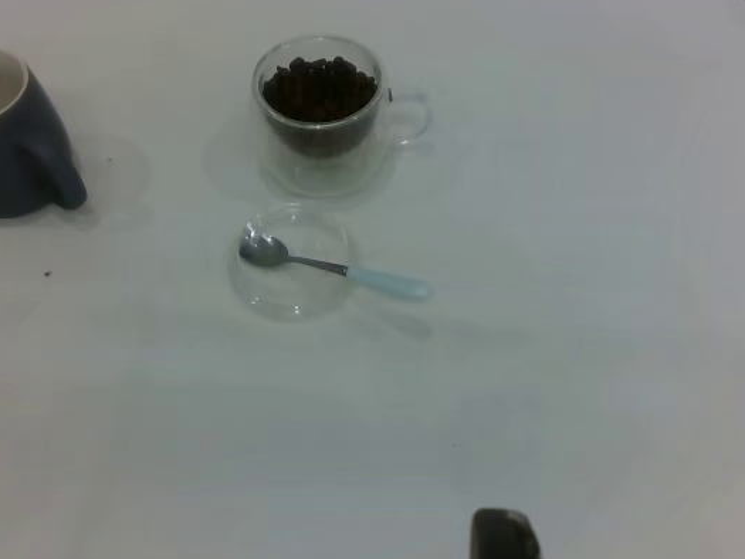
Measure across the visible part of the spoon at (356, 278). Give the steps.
Real size ~ 13.1 cm
Opposite edges: (239, 242), (423, 300)
Size in the image = sqrt((423 - 239)**2 + (300 - 242)**2) = 193 px
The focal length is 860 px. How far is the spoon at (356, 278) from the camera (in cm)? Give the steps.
Depth = focal length * real size / size in the image = 860 * 13.1 / 193 = 58.4 cm
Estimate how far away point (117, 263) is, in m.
0.58
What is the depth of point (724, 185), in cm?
60.1
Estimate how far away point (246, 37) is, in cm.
69.2
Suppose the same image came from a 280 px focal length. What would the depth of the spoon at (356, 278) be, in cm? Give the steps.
Depth = focal length * real size / size in the image = 280 * 13.1 / 193 = 19.0 cm
